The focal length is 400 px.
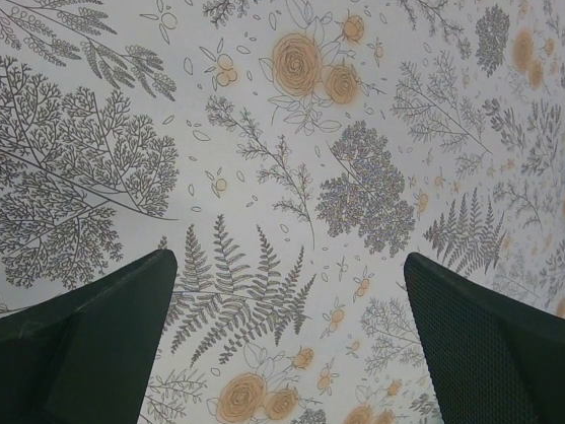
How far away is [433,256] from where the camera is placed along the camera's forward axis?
38.7 centimetres

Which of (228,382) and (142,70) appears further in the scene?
(228,382)

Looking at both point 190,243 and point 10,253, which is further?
point 190,243

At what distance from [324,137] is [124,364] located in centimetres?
21.2

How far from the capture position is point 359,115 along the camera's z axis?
0.296m

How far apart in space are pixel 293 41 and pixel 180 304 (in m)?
0.181

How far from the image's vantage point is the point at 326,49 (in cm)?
26.8

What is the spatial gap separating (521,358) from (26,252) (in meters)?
0.210

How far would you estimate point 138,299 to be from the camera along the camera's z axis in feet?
0.383

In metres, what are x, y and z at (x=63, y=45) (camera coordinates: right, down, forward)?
(-0.102, -0.078, 0.186)

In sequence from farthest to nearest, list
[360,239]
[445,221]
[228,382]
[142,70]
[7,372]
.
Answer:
1. [445,221]
2. [360,239]
3. [228,382]
4. [142,70]
5. [7,372]

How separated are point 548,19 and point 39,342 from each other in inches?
20.89

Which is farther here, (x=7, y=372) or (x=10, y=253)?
(x=10, y=253)

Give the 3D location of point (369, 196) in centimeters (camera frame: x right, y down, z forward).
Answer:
(7.1, -1.3, 32.0)

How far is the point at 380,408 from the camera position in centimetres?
39.0

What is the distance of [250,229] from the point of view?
0.865 feet

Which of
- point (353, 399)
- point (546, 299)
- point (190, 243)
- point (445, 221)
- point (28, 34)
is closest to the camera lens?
point (28, 34)

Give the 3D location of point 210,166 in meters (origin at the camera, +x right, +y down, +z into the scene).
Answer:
(-0.043, -0.027, 0.239)

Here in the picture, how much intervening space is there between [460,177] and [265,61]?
23.8 cm

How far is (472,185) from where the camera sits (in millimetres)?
400

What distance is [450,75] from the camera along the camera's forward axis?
34.6 centimetres

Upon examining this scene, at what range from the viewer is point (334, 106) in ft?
0.924

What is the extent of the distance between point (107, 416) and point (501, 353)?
0.092 metres
